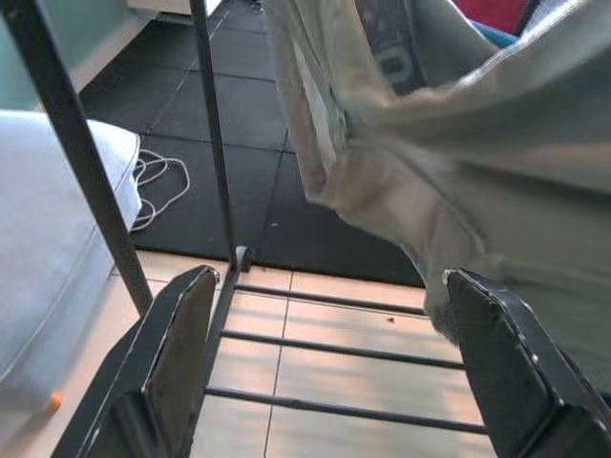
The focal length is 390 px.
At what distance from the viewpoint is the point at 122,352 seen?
0.239 ft

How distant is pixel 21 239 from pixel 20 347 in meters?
0.149

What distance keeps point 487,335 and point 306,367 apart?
75.1cm

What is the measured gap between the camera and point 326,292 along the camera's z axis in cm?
89.9

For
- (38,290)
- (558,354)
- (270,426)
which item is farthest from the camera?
(270,426)

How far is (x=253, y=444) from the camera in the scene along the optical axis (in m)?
0.696

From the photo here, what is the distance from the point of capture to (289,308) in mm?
867

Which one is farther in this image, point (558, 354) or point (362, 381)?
point (362, 381)

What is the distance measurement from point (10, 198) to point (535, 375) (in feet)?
2.325

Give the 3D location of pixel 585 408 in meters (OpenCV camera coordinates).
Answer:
(0.045, 0.030, 0.063)

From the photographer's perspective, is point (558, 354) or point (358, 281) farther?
point (358, 281)

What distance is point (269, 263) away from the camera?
93.1 centimetres

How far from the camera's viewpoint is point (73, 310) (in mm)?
609

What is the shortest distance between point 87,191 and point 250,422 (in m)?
0.601

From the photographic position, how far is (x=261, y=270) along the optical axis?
0.925 m

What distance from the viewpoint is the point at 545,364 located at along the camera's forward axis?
0.229 ft

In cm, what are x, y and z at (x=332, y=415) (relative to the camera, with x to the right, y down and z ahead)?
(4.5, 36.0, 73.5)

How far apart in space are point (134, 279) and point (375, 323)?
2.059ft

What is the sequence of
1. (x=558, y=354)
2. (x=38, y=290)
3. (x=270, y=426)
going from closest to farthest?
(x=558, y=354) < (x=38, y=290) < (x=270, y=426)

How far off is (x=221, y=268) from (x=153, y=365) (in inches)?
34.46

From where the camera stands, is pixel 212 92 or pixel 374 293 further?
pixel 374 293

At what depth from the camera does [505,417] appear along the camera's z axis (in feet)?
0.257

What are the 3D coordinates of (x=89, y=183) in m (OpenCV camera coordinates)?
(-0.147, -0.029, 0.259)
